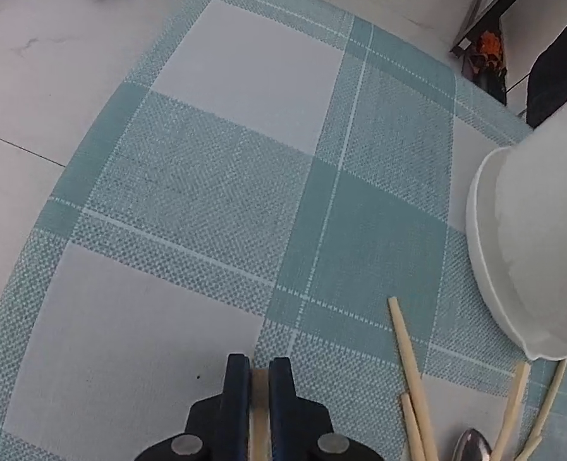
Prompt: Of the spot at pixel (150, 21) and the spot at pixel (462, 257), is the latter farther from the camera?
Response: No

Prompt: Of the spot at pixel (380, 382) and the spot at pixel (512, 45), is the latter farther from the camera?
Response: Yes

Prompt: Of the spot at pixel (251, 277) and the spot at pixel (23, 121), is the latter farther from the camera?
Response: Yes

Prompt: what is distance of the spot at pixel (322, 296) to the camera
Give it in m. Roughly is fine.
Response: 0.14 m

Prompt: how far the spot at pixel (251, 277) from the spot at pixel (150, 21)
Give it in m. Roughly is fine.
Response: 0.76 m

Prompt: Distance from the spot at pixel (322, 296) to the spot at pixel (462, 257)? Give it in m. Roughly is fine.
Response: 0.08 m

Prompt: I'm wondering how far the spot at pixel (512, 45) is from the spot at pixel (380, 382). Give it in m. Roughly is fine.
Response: 1.14 m

